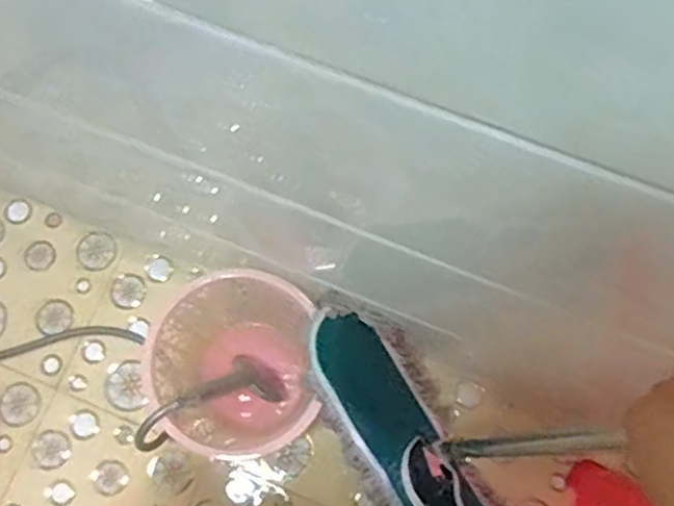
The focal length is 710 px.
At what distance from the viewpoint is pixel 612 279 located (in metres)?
1.093

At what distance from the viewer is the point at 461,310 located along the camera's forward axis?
1.176 metres

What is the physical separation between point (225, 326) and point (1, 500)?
45.6 cm

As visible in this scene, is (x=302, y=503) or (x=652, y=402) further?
(x=302, y=503)

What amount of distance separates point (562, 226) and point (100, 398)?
2.613 ft

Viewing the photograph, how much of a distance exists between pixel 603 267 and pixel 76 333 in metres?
0.869

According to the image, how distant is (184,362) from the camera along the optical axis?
1.135m

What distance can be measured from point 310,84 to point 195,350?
481mm

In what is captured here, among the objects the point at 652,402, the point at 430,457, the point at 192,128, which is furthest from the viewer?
the point at 192,128

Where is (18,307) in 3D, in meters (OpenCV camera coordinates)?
(-0.553, 0.095, 1.216)

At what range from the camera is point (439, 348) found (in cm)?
119.2

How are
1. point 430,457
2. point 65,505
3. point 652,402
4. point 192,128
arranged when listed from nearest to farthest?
point 652,402 → point 430,457 → point 65,505 → point 192,128

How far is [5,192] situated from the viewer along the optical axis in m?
1.250

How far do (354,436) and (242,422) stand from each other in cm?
24.7

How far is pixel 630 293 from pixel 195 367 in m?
0.683

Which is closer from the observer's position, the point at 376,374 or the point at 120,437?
the point at 376,374

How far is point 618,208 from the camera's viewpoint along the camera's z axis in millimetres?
1069

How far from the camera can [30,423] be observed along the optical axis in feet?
3.838

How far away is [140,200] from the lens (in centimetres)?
127.0

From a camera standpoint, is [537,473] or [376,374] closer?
[376,374]

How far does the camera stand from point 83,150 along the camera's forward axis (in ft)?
4.173

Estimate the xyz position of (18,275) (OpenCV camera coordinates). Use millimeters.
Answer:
(-560, 39, 1231)

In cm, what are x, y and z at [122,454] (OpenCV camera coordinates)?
(-35.3, 33.0, 116.1)
